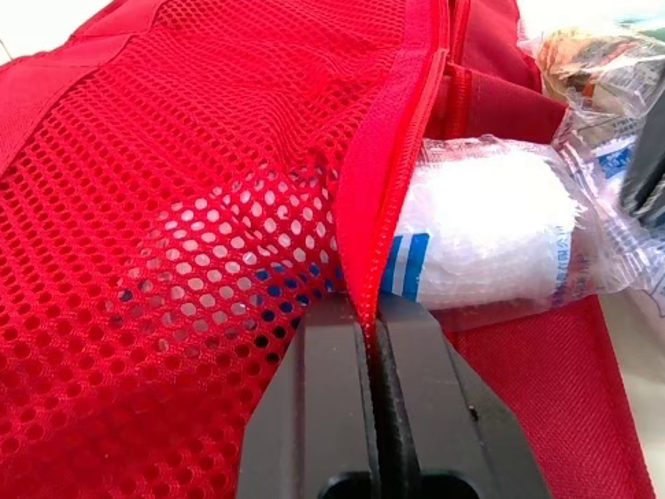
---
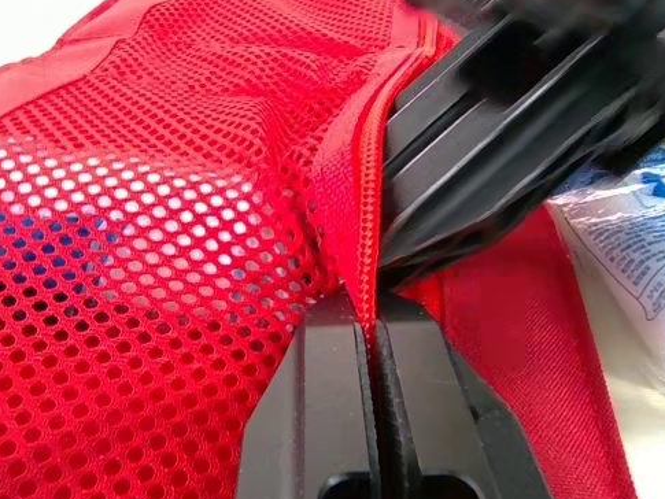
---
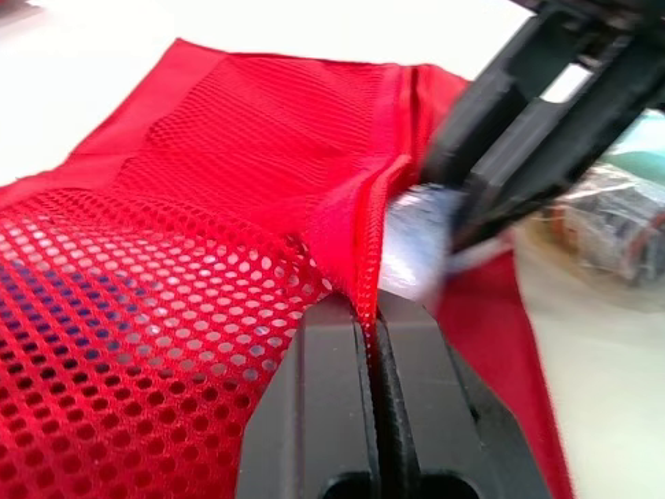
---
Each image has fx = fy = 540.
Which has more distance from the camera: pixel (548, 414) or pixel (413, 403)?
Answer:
That's pixel (548, 414).
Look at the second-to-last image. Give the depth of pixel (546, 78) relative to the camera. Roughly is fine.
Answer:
Approximately 10 centimetres.
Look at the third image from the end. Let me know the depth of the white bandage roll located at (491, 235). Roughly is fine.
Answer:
The depth is 11 centimetres.
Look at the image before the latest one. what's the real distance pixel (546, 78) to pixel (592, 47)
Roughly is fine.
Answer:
They're about 1 centimetre apart.
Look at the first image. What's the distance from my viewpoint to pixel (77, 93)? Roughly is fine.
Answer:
The depth is 15 centimetres.
